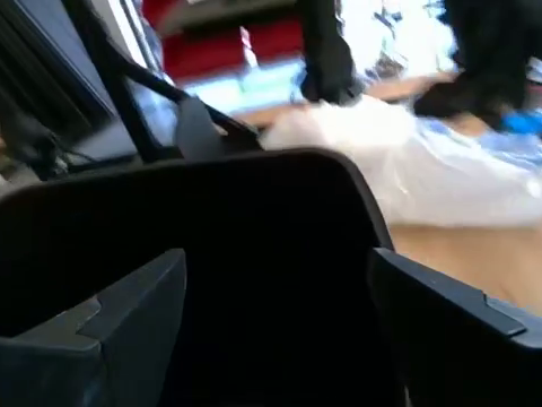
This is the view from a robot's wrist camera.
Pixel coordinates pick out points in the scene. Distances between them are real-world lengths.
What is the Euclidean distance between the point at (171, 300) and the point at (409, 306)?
56 mm
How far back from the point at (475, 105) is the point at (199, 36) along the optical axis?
596 mm
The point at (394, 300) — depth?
92 mm
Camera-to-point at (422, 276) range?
86 mm
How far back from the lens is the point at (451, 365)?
73 mm
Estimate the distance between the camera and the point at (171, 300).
88 mm
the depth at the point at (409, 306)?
86 mm
